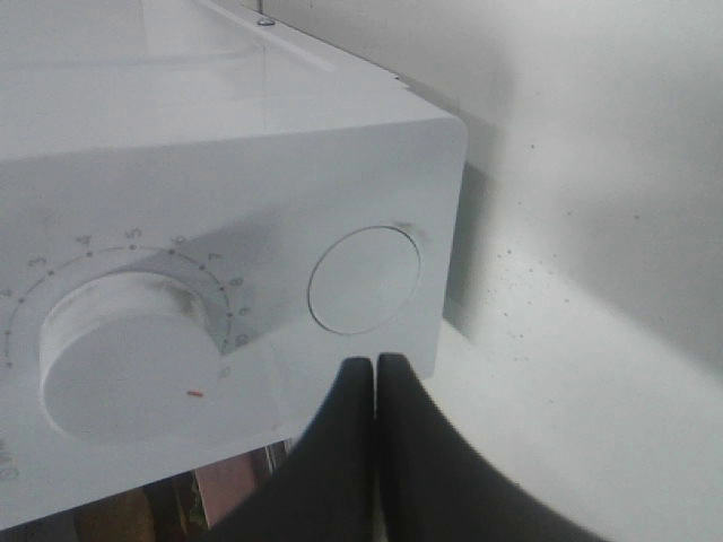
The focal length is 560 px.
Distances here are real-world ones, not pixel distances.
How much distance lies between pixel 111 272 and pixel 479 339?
121mm

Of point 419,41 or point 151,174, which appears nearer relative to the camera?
point 151,174

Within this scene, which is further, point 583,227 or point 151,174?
point 583,227

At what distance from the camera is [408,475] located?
75mm

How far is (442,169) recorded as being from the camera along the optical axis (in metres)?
0.154

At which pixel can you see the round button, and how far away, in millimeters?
[364, 280], 158 millimeters

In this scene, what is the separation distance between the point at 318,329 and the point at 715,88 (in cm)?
10.8

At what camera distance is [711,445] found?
0.389 feet

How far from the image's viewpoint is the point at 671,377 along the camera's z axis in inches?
4.93

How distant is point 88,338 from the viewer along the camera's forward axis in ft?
0.368

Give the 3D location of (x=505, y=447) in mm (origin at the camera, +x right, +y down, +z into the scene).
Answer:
(47, 64, 186)

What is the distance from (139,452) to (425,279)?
0.091 m

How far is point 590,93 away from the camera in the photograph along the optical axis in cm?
13.6

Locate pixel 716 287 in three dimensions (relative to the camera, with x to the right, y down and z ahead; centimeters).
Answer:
(7.0, 0.7, 11.3)

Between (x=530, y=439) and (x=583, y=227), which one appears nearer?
(x=583, y=227)

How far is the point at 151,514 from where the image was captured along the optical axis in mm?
408

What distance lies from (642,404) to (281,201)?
0.098 meters

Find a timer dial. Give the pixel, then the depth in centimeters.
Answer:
[119,357], 11.7 centimeters

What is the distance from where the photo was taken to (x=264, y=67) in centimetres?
19.0
